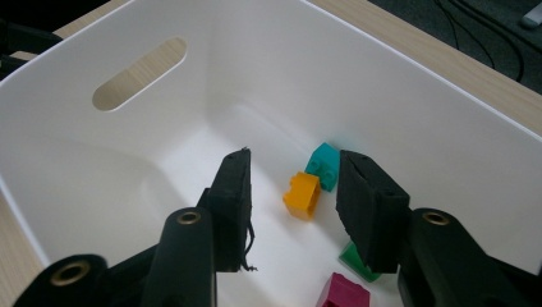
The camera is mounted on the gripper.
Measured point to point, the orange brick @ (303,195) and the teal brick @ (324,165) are 3.4 centimetres apart.
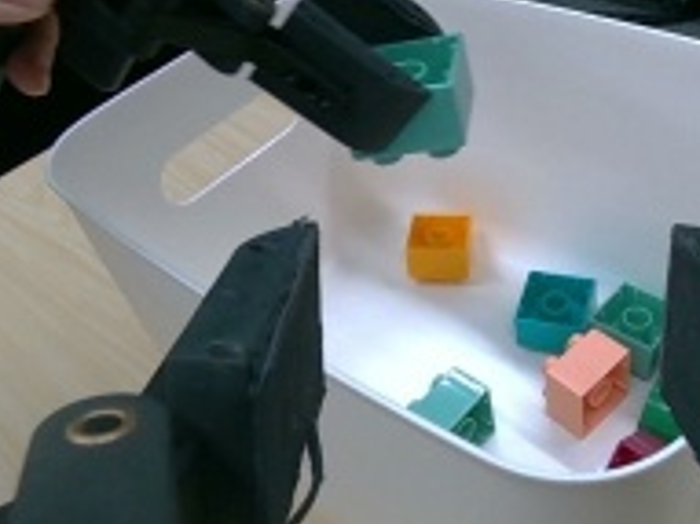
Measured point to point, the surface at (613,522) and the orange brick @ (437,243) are 23.8 centimetres apart.
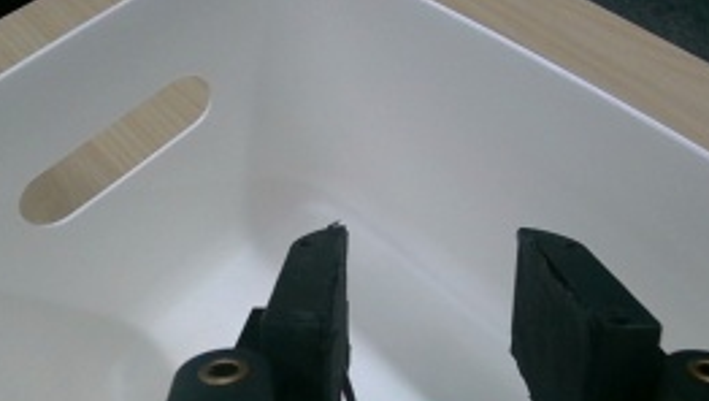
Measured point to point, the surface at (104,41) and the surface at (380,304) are 16.5 centimetres apart.
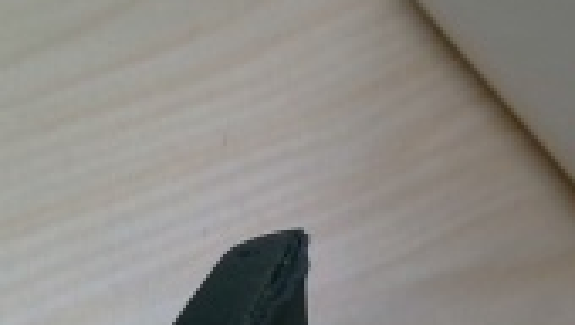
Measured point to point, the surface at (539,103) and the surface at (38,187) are 12.1 centimetres apart.
